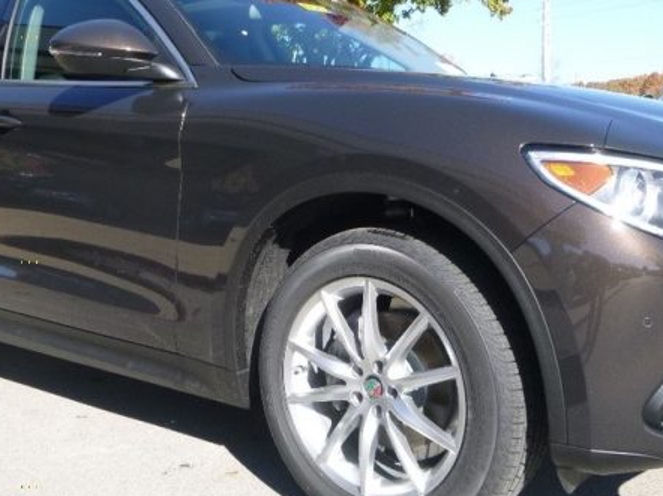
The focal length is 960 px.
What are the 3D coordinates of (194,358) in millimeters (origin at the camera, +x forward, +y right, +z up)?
(2995, -427, -343)

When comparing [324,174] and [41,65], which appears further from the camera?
[41,65]

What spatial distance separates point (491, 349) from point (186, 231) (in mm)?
1033

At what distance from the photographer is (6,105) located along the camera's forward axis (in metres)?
3.54

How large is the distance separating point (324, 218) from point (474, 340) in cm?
66

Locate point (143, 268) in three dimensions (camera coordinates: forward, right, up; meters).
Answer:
(3.06, -0.60, -0.07)

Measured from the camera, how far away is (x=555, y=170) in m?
2.31

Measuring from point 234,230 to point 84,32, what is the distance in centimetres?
80

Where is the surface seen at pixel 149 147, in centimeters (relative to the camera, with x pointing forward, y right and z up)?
(302, -58, 32)

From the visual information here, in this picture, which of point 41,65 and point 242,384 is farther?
point 41,65

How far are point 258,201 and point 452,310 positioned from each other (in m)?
0.67

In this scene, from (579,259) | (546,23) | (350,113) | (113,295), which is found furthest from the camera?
(546,23)

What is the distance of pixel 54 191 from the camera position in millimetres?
3300

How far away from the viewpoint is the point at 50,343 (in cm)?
346

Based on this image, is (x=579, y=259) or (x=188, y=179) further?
(x=188, y=179)

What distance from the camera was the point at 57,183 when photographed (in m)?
3.29

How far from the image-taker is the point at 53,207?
3.31 meters

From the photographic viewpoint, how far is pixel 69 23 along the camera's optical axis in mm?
3568

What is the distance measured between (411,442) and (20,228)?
1655mm

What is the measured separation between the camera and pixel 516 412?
2390 mm

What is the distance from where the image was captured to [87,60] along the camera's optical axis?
2.93 metres

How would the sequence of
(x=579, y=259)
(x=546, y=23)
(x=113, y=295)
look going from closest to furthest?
(x=579, y=259) < (x=113, y=295) < (x=546, y=23)

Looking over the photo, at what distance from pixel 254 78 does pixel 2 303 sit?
4.66 ft
